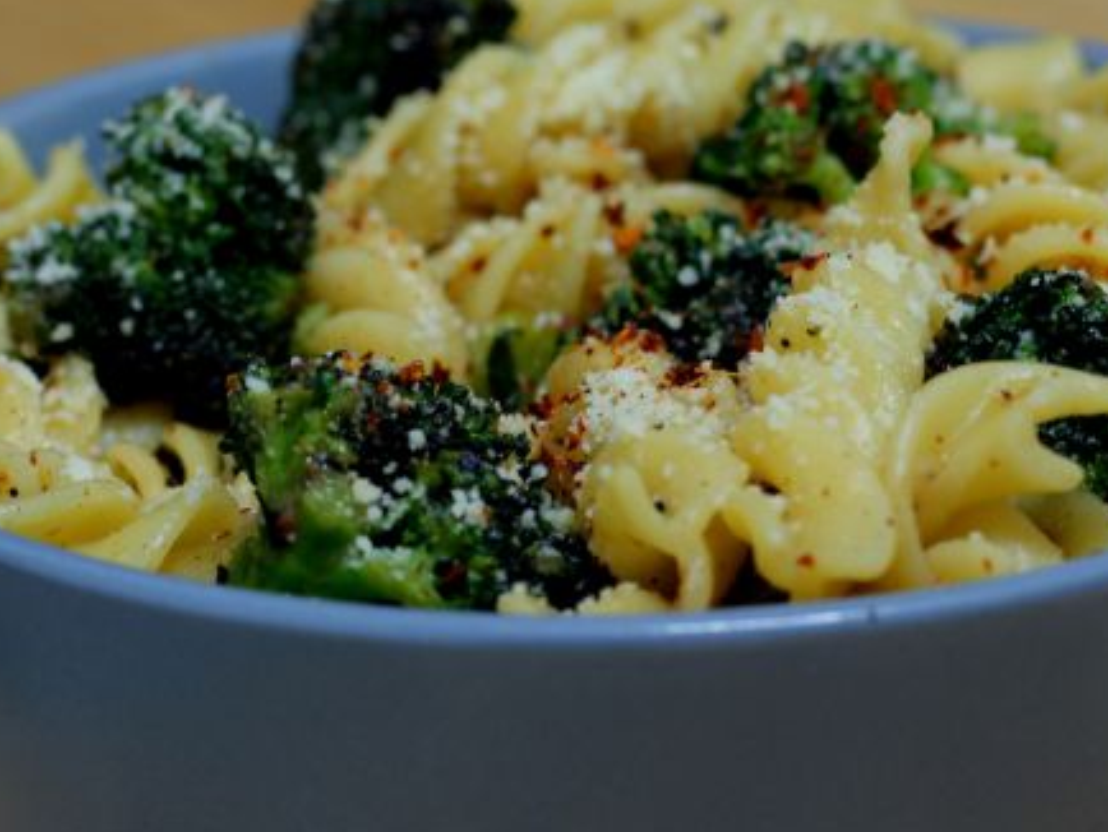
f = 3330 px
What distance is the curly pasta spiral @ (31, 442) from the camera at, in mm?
325 millimeters

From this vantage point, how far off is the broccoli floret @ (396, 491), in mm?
288 millimeters

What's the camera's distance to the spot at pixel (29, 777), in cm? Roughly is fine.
29 centimeters

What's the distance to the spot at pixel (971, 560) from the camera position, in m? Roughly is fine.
0.28 meters

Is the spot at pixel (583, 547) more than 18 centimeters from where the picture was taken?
Yes

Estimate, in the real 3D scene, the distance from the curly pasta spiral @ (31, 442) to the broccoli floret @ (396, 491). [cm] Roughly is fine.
5 centimeters

